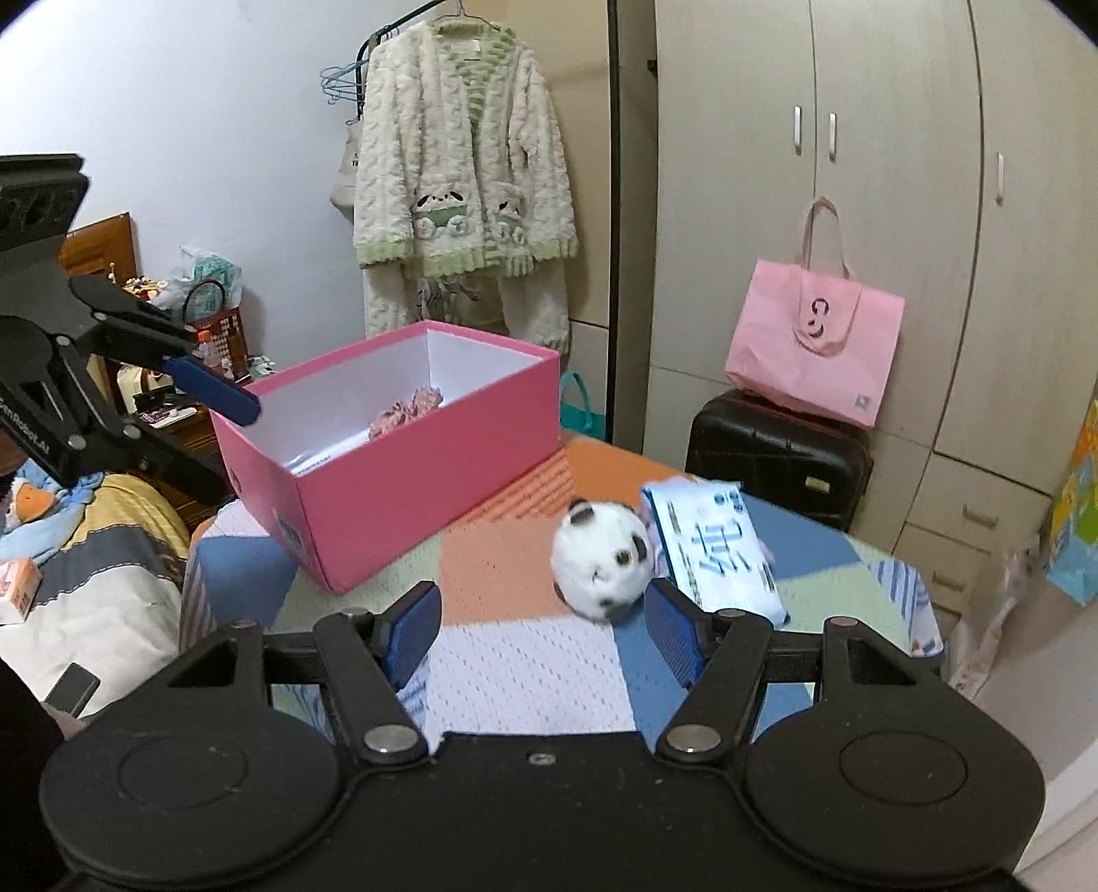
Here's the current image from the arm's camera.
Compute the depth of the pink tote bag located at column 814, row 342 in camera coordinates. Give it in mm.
829

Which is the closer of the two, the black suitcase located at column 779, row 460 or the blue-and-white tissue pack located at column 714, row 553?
blue-and-white tissue pack

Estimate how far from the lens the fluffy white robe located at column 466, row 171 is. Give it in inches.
38.7

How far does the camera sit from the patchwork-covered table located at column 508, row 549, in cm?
41.2

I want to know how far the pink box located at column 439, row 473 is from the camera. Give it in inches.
16.0

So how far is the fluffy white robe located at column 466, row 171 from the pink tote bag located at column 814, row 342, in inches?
32.0

